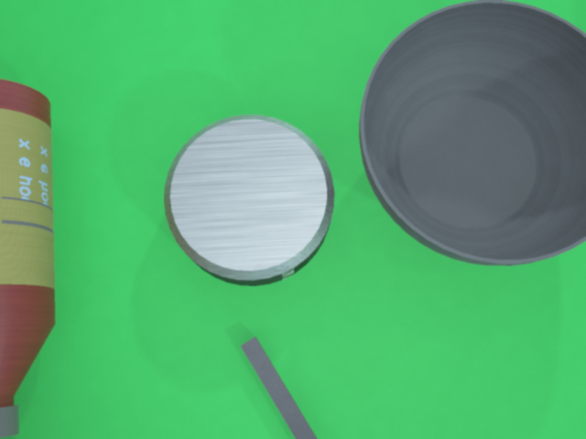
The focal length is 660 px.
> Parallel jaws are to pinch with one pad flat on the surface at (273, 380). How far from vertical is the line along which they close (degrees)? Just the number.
0
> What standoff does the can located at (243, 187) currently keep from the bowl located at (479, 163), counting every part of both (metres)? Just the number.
0.02
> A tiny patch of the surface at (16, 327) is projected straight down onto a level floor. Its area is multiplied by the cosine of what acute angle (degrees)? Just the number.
56
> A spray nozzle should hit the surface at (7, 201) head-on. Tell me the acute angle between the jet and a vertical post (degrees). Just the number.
41
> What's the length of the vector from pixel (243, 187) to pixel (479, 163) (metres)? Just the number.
0.13
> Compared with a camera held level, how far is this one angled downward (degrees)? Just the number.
78
